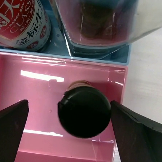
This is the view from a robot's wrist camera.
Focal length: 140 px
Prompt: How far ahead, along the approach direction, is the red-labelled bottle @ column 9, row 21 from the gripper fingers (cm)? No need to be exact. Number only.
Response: 1

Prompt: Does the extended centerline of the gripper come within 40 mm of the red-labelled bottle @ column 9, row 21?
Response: No

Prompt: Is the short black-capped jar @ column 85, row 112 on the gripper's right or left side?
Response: right

